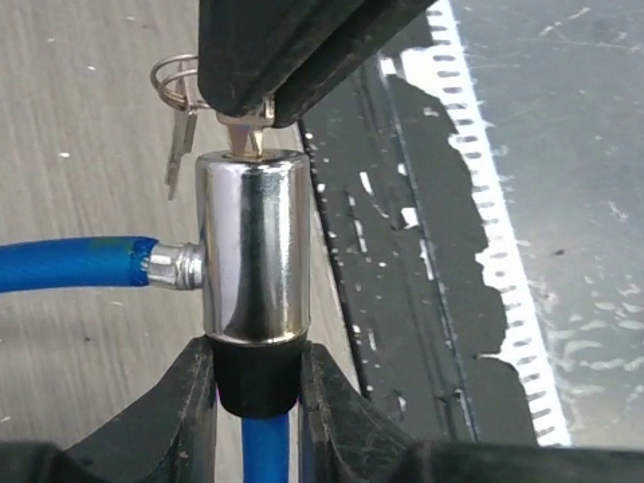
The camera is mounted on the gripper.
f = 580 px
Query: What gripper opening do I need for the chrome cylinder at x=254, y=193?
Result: 2.2cm or so.
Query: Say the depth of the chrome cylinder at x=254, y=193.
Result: It's about 11.4cm away.
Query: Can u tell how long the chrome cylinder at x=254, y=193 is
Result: It's about 3.8cm long.
